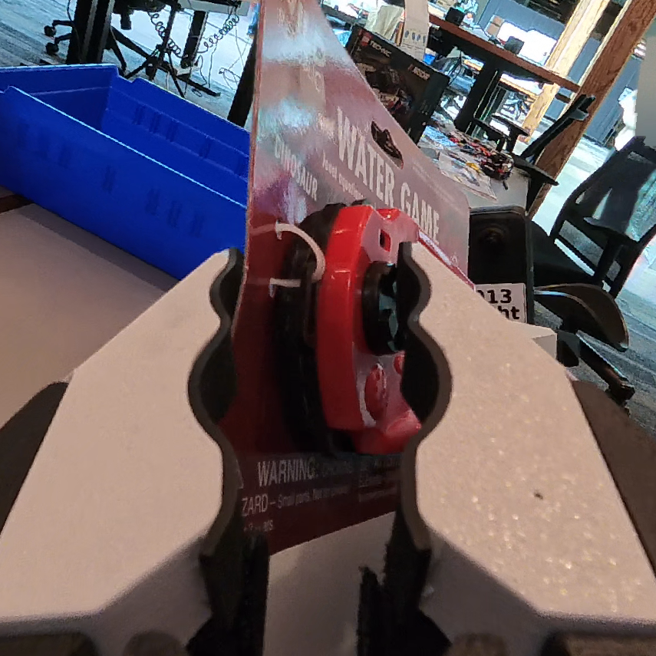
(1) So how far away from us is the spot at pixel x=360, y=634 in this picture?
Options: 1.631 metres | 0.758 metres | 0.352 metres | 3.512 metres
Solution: 0.352 metres
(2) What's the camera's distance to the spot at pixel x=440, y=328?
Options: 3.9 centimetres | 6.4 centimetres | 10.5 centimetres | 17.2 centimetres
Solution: 10.5 centimetres
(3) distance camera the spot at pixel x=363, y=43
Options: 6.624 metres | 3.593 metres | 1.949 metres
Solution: 1.949 metres
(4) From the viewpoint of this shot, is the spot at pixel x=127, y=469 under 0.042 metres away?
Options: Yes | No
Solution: No
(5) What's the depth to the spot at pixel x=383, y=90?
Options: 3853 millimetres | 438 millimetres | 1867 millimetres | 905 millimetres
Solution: 1867 millimetres
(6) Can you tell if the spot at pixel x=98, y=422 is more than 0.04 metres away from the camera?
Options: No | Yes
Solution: Yes
